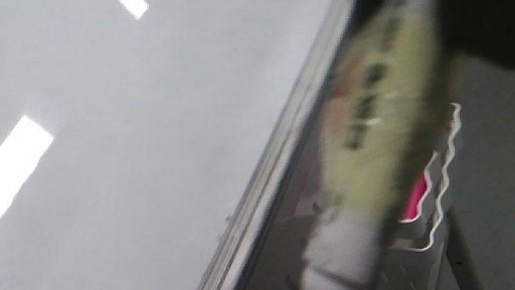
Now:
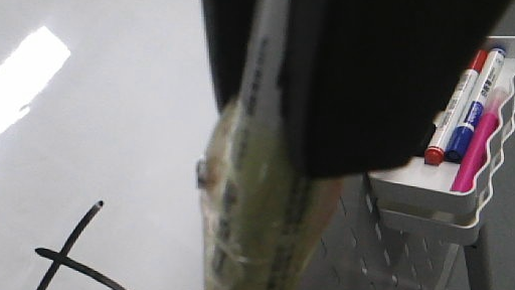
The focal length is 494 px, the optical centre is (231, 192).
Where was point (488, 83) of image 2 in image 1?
hidden
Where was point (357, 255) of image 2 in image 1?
hidden
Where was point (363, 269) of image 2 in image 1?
out of view
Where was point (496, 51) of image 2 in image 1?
hidden
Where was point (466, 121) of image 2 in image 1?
hidden
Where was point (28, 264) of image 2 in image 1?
out of view
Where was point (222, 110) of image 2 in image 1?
moved
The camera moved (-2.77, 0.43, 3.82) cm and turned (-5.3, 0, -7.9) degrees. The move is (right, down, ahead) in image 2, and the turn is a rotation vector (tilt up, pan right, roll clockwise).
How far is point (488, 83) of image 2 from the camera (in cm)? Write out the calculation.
Match in image 1: hidden, so can't triangulate
Depth ≈ 46.3 cm
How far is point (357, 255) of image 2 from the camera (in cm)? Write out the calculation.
Match in image 1: hidden, so can't triangulate
Depth ≈ 44.2 cm
